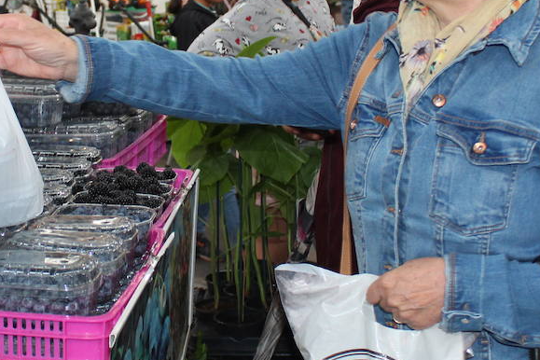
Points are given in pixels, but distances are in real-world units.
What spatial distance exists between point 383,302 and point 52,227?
0.61 metres

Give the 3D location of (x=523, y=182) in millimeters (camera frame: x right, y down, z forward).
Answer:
(352, 2, 1357)

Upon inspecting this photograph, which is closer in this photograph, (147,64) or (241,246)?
(147,64)

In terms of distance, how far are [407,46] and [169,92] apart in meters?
0.43

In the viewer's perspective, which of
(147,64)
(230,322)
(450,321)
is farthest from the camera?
(230,322)

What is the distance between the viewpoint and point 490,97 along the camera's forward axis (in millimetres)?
1339

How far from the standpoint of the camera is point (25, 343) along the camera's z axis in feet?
4.39

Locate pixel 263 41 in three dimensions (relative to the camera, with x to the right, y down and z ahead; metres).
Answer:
(-0.02, -0.41, 2.79)

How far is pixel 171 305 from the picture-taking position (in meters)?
2.22

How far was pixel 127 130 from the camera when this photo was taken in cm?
249

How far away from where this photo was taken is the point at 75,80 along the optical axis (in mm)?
1603

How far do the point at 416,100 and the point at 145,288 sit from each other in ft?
2.23

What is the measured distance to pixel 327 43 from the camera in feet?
5.56

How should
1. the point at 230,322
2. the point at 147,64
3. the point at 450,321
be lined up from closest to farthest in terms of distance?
the point at 450,321
the point at 147,64
the point at 230,322

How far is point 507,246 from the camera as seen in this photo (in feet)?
4.49

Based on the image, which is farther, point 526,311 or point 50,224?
point 50,224

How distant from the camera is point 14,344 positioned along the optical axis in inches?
52.7

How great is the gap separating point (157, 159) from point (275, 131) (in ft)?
1.61

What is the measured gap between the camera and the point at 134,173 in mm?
2063

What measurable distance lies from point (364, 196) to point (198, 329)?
134 cm

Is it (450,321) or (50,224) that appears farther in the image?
(50,224)

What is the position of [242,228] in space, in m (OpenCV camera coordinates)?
(-0.09, 0.15, 2.85)

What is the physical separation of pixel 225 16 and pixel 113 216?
196cm
